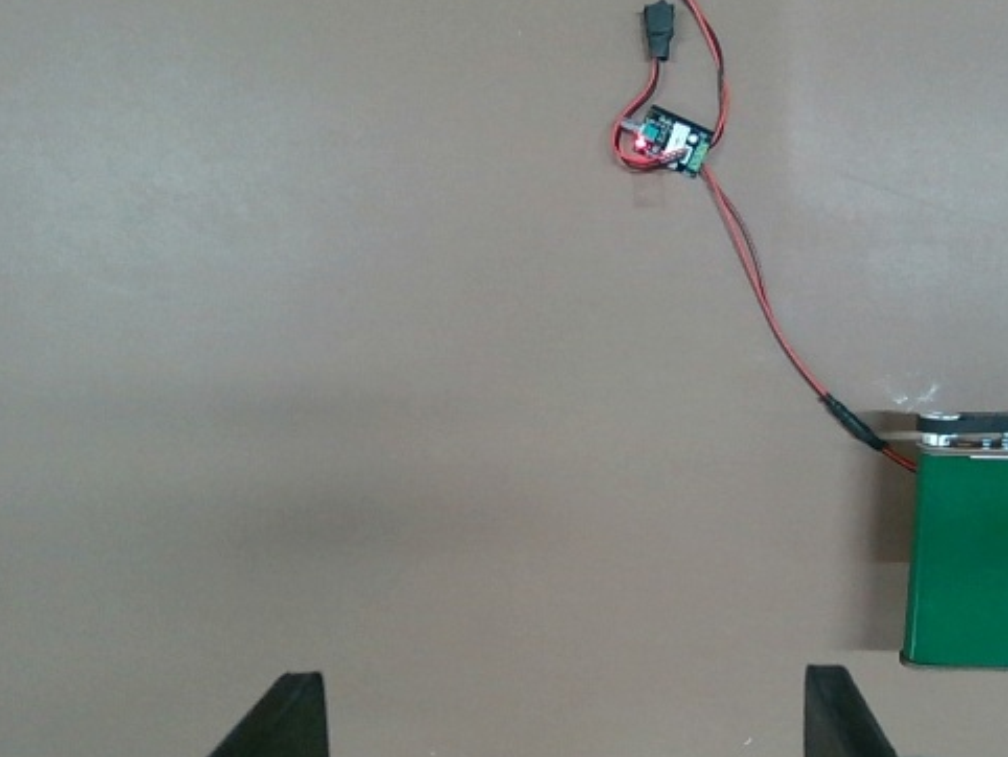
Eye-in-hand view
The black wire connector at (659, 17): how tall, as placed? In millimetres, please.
15 millimeters

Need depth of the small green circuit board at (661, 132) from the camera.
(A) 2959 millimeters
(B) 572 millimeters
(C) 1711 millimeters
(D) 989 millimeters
(B)

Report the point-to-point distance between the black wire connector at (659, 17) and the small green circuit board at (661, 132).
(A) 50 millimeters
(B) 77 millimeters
(B)

